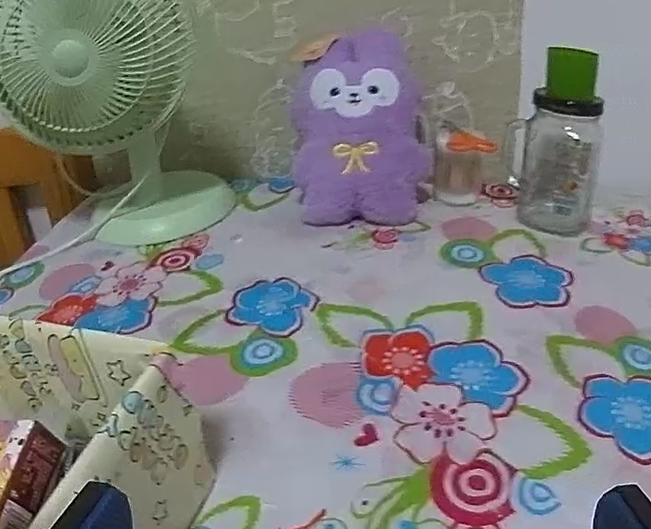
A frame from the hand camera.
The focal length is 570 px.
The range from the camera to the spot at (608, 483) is 28.1 cm.
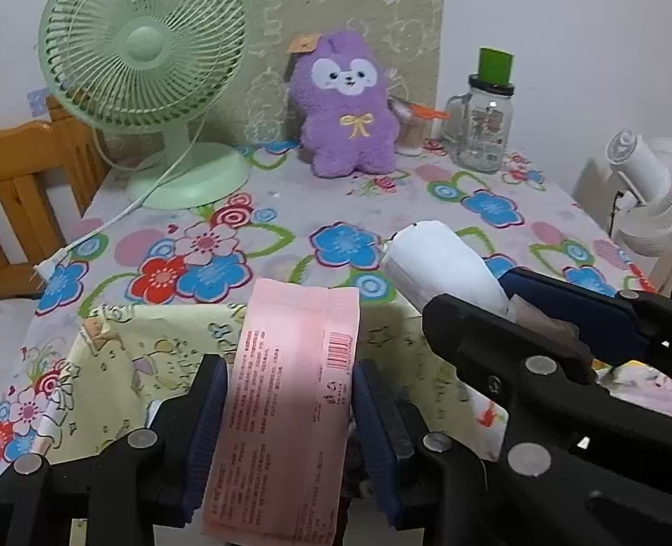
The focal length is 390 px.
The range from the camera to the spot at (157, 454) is 7.0 cm.
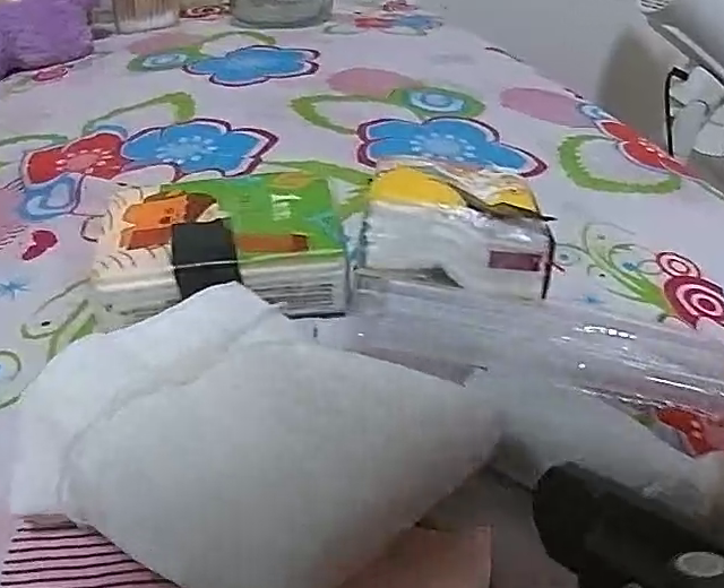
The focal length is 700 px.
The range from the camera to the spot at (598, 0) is 74.0 cm.
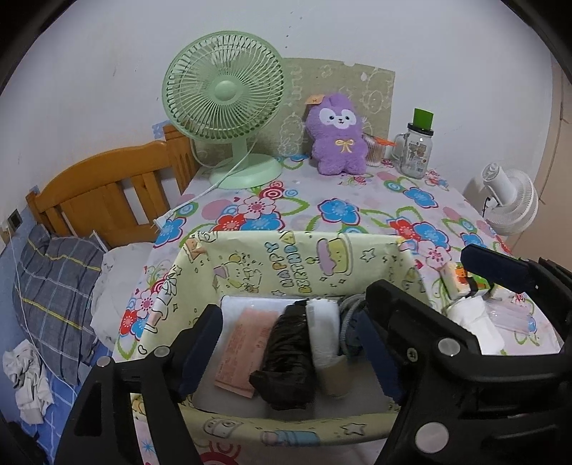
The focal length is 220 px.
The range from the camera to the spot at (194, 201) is 41.9 cm.
